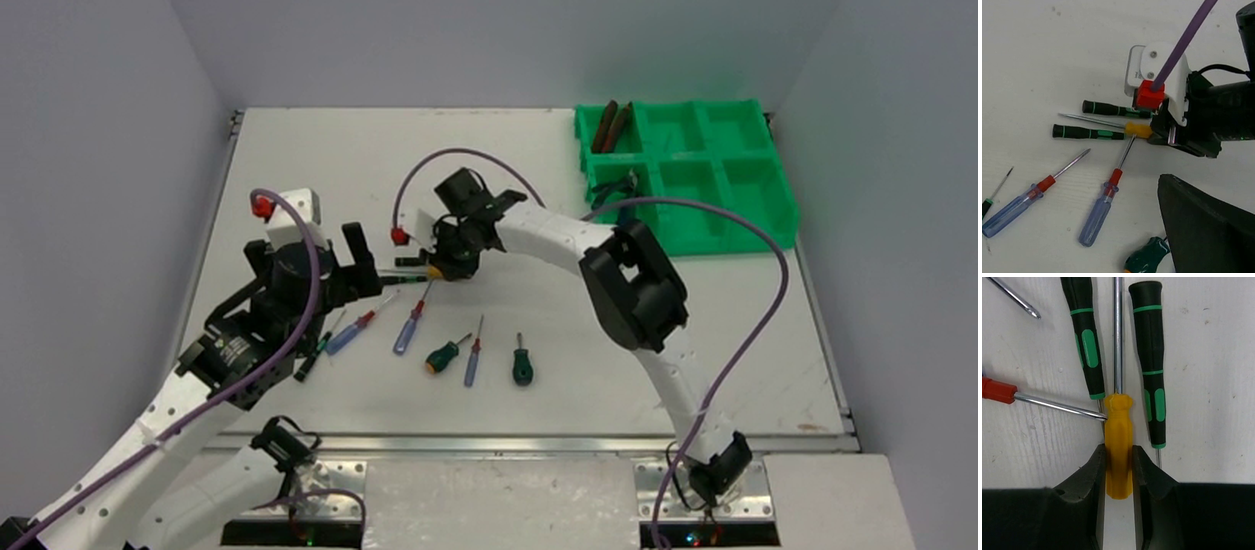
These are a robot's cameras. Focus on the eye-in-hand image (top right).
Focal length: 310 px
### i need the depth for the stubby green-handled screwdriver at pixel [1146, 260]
approx. 352 millimetres

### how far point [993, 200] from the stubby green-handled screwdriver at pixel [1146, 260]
approx. 193 millimetres

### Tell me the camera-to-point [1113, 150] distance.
approx. 408 millimetres

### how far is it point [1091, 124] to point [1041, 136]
approx. 69 millimetres

